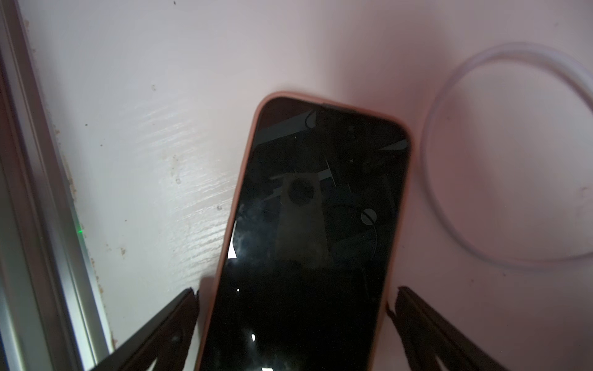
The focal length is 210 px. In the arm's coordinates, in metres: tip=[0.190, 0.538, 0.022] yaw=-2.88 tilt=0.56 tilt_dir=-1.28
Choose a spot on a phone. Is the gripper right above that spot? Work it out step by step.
Phone: pixel (297, 308)
Going straight down, the gripper lands at: (294, 300)
Error right in the image ≈ 0.002 m
Error up in the image ≈ -0.001 m
Image right, in the arm's axes = (cos(yaw), sin(yaw)) = (cos(-2.88), sin(-2.88)) = (-0.966, -0.259)
Image up, in the arm's axes = (-sin(yaw), cos(yaw)) = (0.259, -0.966)
Move = error right × image right + error up × image up = 0.002 × (-0.966, -0.259) + (-0.001) × (0.259, -0.966) = (-0.002, 0.000) m
Target = tip + move = (0.190, 0.538) + (-0.002, 0.000) = (0.188, 0.538) m
Distance to move = √((-0.002)² + 0.000²) = 0.002 m
Lined up (within 0.02 m)? 0.002 < 0.02, so yes
